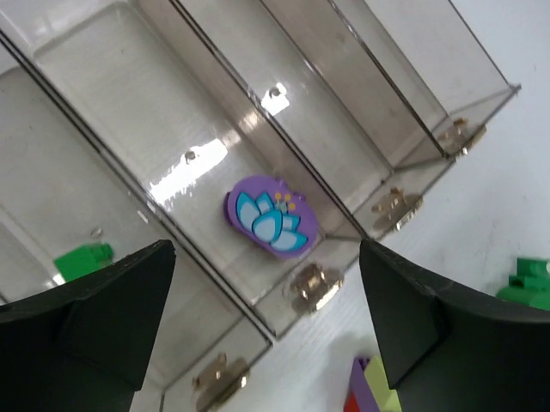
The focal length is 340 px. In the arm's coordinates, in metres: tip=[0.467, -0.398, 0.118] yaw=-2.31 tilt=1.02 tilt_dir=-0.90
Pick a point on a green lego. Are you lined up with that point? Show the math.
Green lego: pixel (90, 257)
Spot straight below the gripper: (236, 248)
Offset right in the image ≈ -0.086 m
Offset up in the image ≈ -0.005 m
Image right, in the arm's axes = (cos(yaw), sin(yaw)) = (cos(-2.31), sin(-2.31)) = (-0.674, -0.739)
Image up, in the arm's axes = (-sin(yaw), cos(yaw)) = (0.739, -0.674)
Move = offset right × image right + offset up × image up = -0.086 × (-0.674, -0.739) + (-0.005) × (0.739, -0.674) = (0.054, 0.067) m
Target = tip + move = (0.467, -0.398) + (0.054, 0.067) = (0.521, -0.331) m
Length of the move = √(0.054² + 0.067²) = 0.086 m
Lined up (within 0.02 m)? 0.086 ≥ 0.02, so no
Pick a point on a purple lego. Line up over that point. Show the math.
Purple lego: pixel (273, 215)
Spot straight below the gripper: (236, 248)
Offset right in the image ≈ 0.019 m
Offset up in the image ≈ 0.020 m
Image right, in the arm's axes = (cos(yaw), sin(yaw)) = (cos(-2.31), sin(-2.31)) = (-0.674, -0.739)
Image up, in the arm's axes = (-sin(yaw), cos(yaw)) = (0.739, -0.674)
Move = offset right × image right + offset up × image up = 0.019 × (-0.674, -0.739) + 0.020 × (0.739, -0.674) = (0.002, -0.028) m
Target = tip + move = (0.467, -0.398) + (0.002, -0.028) = (0.469, -0.426) m
Length of the move = √(0.002² + (-0.028)²) = 0.028 m
Already lined up (within 0.02 m)? 0.028 ≥ 0.02, so no
